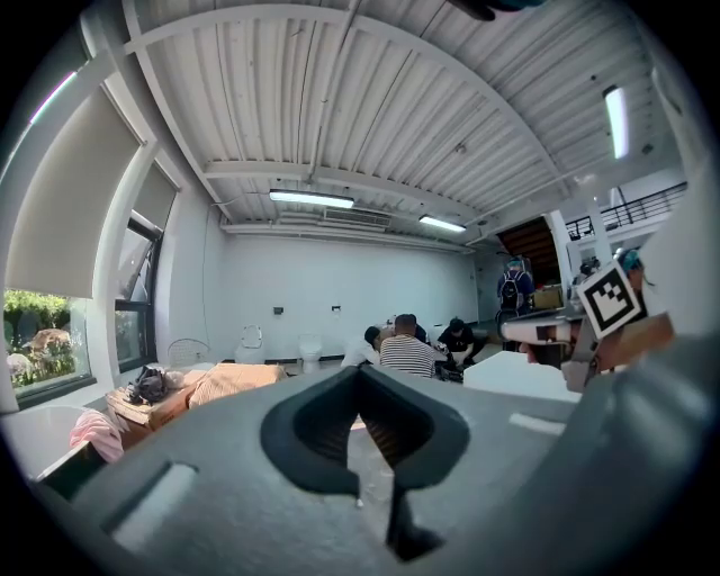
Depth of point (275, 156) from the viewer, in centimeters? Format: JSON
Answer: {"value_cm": 169}
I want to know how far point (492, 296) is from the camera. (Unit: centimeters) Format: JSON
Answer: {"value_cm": 505}
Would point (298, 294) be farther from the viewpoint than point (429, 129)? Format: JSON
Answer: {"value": true}
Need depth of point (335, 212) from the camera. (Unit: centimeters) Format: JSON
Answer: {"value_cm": 280}
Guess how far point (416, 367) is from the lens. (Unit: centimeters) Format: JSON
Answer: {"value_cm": 116}
